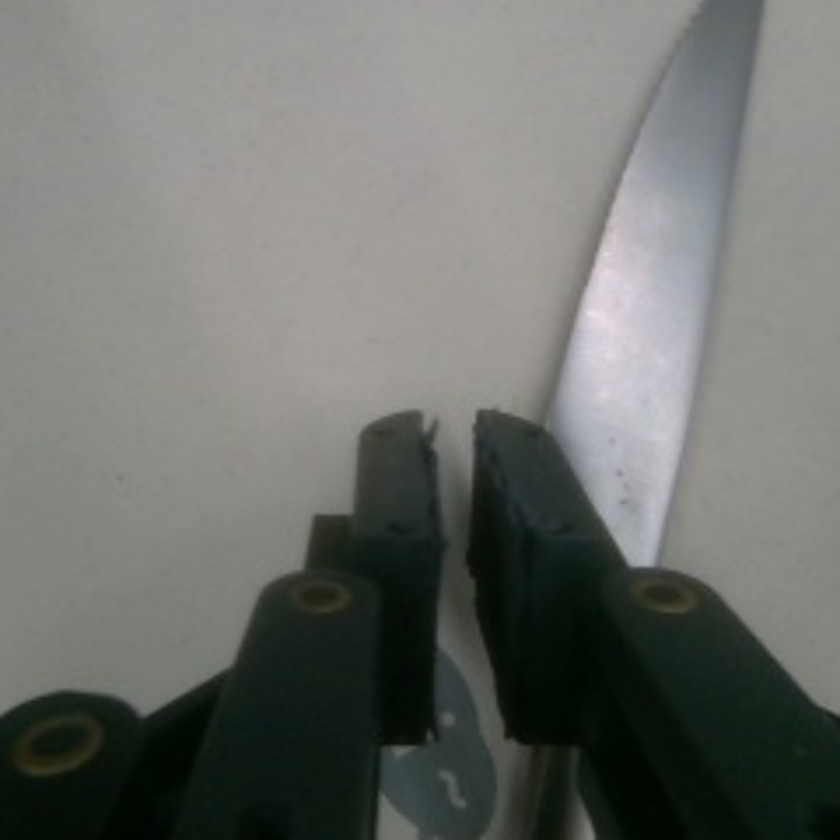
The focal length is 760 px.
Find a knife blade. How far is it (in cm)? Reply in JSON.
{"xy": [624, 379], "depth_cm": 12.0}
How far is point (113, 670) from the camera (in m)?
0.117
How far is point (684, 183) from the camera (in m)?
0.125
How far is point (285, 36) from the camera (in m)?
0.135
